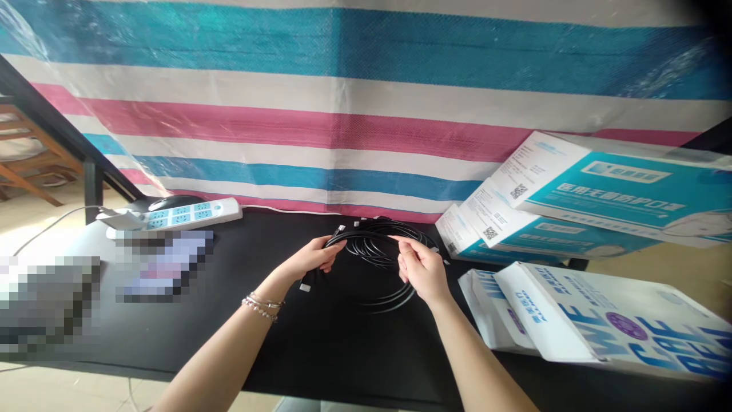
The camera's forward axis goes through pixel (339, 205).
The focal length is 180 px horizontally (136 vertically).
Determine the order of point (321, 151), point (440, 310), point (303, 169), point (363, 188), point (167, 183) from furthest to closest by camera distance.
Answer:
point (167, 183) → point (363, 188) → point (303, 169) → point (321, 151) → point (440, 310)

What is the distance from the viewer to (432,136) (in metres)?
0.32

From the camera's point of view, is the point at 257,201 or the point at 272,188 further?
the point at 257,201

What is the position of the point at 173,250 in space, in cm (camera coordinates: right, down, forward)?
(-31.8, 11.5, 34.3)

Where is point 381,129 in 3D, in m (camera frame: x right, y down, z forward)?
(0.074, -0.177, 0.316)

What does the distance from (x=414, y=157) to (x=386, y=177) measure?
76mm

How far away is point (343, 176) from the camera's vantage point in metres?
0.40

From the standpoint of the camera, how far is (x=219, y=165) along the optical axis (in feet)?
1.30

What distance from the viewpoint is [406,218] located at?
487 mm

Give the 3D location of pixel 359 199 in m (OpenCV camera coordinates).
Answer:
(0.052, -0.019, 0.461)

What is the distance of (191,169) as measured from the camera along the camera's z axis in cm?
42.0

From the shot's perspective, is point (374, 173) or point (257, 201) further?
point (257, 201)

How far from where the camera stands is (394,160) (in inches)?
14.11

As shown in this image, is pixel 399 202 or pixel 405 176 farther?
pixel 399 202

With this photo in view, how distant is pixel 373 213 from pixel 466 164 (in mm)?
248

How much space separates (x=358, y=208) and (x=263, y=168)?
0.27 meters

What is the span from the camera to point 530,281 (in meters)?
0.24

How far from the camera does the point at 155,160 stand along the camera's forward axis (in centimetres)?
40.1

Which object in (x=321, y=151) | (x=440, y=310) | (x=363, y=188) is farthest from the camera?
(x=363, y=188)

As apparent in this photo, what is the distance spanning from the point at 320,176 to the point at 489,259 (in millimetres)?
420

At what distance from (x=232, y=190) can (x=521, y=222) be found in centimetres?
58.8

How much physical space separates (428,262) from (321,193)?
0.29m

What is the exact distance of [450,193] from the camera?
41.4cm
